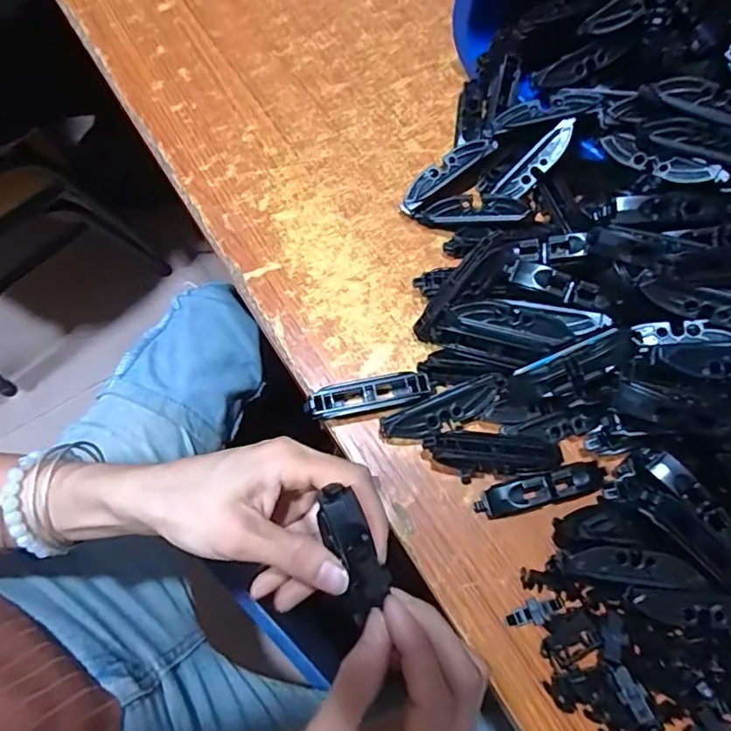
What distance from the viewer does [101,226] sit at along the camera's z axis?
80.0 cm

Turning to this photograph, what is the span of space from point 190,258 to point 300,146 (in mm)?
712

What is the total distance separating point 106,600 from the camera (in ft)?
1.297

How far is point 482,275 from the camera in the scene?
0.328 meters

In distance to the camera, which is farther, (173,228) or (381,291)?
(173,228)

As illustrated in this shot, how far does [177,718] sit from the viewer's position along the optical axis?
0.361 metres

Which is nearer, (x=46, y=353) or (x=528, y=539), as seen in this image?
(x=528, y=539)

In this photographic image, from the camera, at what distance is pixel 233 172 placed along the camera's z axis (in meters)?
0.389

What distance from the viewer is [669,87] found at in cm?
31.8

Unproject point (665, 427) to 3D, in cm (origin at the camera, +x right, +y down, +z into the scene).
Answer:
(17.1, 3.5, 29.7)

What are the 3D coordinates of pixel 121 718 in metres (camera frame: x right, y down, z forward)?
(-0.152, 0.219, 0.324)

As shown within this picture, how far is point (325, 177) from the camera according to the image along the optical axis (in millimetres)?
392

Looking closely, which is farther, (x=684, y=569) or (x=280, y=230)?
(x=280, y=230)

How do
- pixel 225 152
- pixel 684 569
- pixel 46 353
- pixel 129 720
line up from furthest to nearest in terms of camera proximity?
pixel 46 353 → pixel 225 152 → pixel 129 720 → pixel 684 569

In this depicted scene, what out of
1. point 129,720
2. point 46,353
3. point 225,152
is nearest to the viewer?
point 129,720

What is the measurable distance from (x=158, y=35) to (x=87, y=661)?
469 millimetres

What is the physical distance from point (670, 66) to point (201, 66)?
1.112 ft

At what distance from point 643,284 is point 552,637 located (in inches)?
8.23

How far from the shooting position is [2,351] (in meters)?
0.916

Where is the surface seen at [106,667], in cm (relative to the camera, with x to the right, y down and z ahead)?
(-16.7, 19.5, 33.8)

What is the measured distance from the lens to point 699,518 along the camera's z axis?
29.3 cm

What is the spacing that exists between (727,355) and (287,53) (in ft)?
1.273

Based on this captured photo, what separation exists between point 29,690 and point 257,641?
28.0 cm
